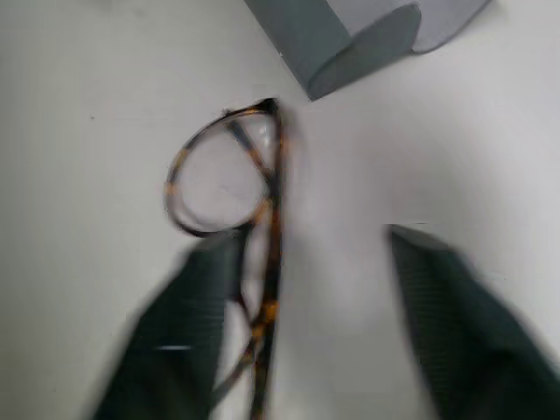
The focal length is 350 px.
depth of the point at (217, 168)
A: 13.8cm
B: 7.4cm
C: 4.0cm
D: 25.8cm
A
what depth is the point at (251, 260) at
A: 21.2cm
B: 12.8cm
B
Report the depth value at the point at (171, 140).
A: 8.5cm
B: 14.0cm
B
Quick sanity check: the point at (294, 59) more than 30cm out from the camera?
A: No
B: Yes
A
At what distance from the camera does the point at (100, 112) appear?
A: 14.1cm
B: 8.3cm
C: 4.9cm
A
depth of the point at (132, 25)
A: 15.4cm
B: 30.0cm
A
